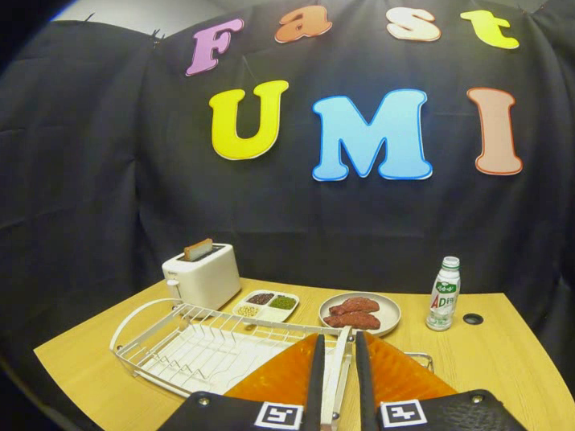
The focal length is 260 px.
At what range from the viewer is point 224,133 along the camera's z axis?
0.852 meters

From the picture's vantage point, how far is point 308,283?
2.660 feet

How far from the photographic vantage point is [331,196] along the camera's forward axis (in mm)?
743

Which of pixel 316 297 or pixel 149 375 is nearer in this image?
pixel 149 375

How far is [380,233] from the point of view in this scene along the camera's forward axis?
69.3 cm

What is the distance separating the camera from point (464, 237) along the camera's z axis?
59.5cm

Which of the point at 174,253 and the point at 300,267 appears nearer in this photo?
the point at 300,267

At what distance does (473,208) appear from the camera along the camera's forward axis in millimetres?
575

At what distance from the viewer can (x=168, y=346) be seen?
48.1 centimetres

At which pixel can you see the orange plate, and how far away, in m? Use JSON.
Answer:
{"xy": [282, 381], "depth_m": 0.087}

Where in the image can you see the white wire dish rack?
(196,345)

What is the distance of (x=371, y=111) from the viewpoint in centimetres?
65.8

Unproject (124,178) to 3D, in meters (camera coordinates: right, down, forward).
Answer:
(-0.683, -0.179, 0.925)

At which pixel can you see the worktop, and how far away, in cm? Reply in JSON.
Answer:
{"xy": [503, 365], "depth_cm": 28.1}

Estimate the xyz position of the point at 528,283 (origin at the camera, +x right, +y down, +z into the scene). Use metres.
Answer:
(0.734, 0.237, 0.533)

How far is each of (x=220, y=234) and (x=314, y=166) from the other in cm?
42.7

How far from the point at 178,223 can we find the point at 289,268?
0.490 m

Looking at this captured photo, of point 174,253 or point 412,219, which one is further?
point 174,253

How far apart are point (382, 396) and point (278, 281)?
31.78 inches

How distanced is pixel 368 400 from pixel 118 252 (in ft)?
3.679
